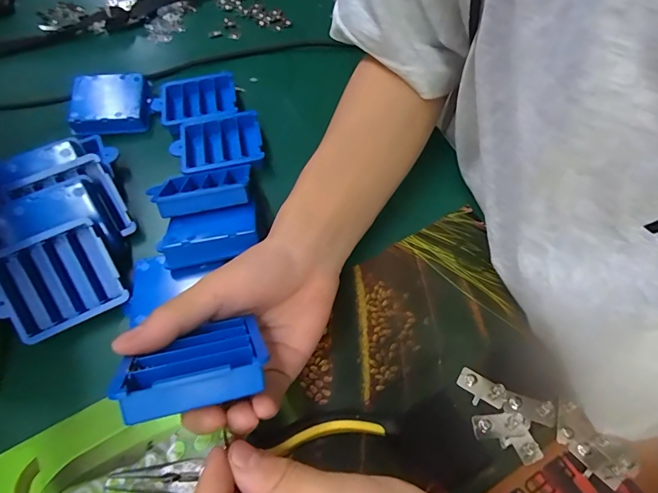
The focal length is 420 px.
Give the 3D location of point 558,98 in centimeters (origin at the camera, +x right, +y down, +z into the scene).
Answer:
(9.6, -6.2, 17.3)

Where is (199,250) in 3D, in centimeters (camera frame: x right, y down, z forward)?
(-8.9, 0.3, 28.9)

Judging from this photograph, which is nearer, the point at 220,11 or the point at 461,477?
the point at 461,477

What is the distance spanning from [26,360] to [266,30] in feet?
1.351

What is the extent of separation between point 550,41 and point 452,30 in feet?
0.471

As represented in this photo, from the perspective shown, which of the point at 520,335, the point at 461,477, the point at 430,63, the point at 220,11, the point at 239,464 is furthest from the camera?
the point at 220,11

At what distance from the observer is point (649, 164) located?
15.1cm

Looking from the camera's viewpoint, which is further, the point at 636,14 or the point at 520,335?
the point at 520,335

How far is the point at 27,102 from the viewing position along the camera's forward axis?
0.406 meters

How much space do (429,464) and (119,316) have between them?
0.227 metres

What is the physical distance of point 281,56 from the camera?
0.463 meters

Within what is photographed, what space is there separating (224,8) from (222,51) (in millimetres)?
88

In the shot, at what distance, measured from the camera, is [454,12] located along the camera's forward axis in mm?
290

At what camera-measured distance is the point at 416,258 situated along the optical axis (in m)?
0.311

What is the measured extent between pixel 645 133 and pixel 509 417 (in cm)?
17.5

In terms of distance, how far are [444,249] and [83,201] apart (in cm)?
26.5

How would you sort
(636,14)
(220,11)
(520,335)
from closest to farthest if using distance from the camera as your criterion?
1. (636,14)
2. (520,335)
3. (220,11)

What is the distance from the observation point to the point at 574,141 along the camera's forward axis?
173 millimetres

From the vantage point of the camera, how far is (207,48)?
47.8 cm

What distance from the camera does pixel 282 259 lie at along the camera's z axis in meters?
0.253

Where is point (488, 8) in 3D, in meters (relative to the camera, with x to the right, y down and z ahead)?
(0.083, -0.123, 0.214)

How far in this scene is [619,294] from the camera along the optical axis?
6.79 inches

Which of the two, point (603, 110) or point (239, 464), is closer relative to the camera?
point (603, 110)
